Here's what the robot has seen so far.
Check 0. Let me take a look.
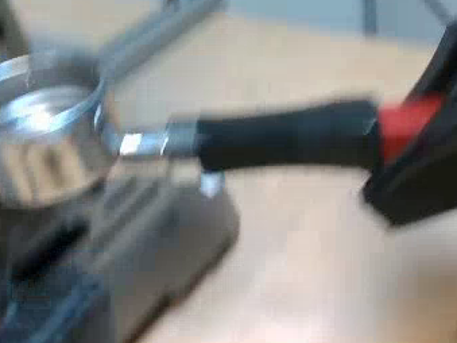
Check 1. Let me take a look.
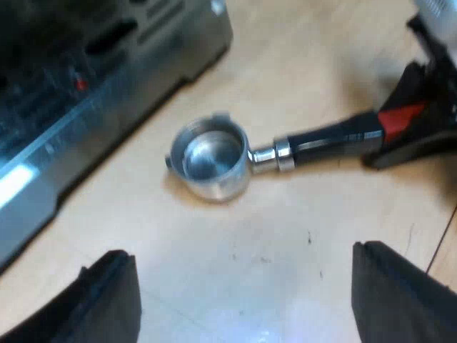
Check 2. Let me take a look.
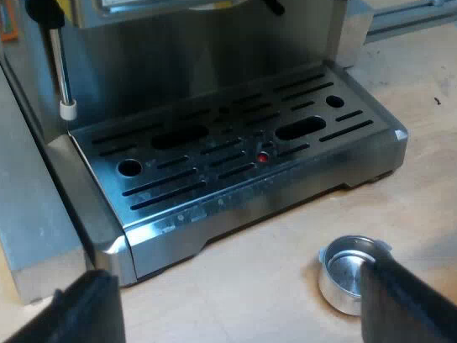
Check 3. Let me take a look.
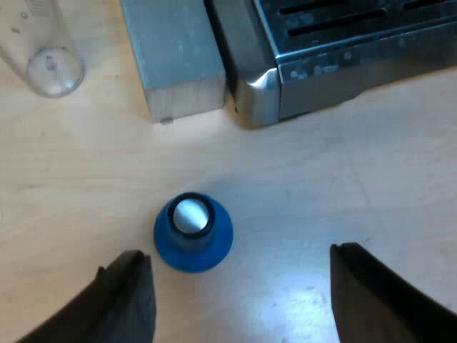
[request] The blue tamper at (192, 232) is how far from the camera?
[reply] 21.5 cm
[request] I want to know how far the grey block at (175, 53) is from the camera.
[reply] 26.2 cm
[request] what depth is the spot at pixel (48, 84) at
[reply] 28.8 cm
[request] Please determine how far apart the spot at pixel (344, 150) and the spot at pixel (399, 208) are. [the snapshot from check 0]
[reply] 3.0 cm
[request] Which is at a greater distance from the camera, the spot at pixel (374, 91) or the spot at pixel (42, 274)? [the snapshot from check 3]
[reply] the spot at pixel (374, 91)
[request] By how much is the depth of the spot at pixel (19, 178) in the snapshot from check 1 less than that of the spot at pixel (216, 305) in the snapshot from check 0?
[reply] 20.4 cm
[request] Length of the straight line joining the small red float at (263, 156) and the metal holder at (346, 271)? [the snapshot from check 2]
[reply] 12.3 cm
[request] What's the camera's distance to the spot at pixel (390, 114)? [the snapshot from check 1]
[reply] 32.5 cm
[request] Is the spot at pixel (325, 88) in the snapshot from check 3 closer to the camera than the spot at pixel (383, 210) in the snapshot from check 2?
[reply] yes
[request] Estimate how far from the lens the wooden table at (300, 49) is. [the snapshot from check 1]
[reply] 44.8 cm
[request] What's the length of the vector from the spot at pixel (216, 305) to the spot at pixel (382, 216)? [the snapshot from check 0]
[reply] 20.1 cm
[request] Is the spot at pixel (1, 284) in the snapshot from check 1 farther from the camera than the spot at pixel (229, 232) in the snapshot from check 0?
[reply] no
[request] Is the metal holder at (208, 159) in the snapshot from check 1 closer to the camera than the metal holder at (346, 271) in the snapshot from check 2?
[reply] yes
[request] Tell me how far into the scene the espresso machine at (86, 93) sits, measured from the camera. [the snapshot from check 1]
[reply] 32.6 cm
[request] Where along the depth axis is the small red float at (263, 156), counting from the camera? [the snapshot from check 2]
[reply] 45.8 cm
